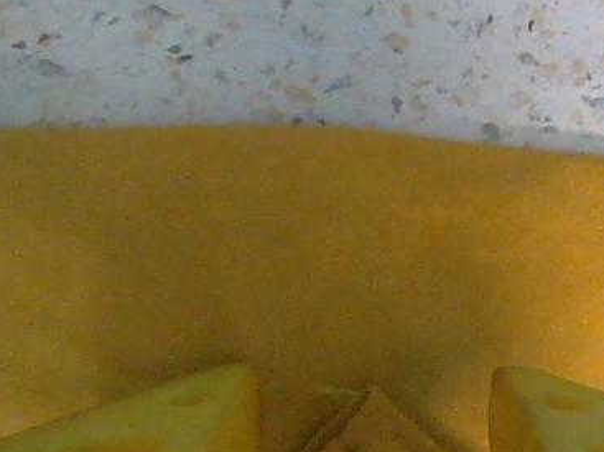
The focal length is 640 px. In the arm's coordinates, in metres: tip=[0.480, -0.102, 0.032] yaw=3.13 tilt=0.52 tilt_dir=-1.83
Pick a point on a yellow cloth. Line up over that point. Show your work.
Yellow cloth: at (333, 252)
Going straight down, the gripper lands at: (365, 381)
Error right in the image: about -0.005 m
Error up in the image: about 0.021 m
Image right, in the arm's axes = (cos(yaw), sin(yaw)) = (cos(3.13), sin(3.13)) = (-1.000, 0.012)
Image up, in the arm's axes = (-sin(yaw), cos(yaw)) = (-0.012, -1.000)
Move = error right * image right + error up * image up = -0.005 * (-1.000, 0.012) + 0.021 * (-0.012, -1.000) = (0.005, -0.021) m
Target = tip + move = (0.480, -0.102) + (0.005, -0.021) = (0.485, -0.123) m
Distance to move = sqrt(0.005^2 + (-0.021)^2) = 0.022 m
Lined up already (within 0.02 m)? 0.022 >= 0.02, so no
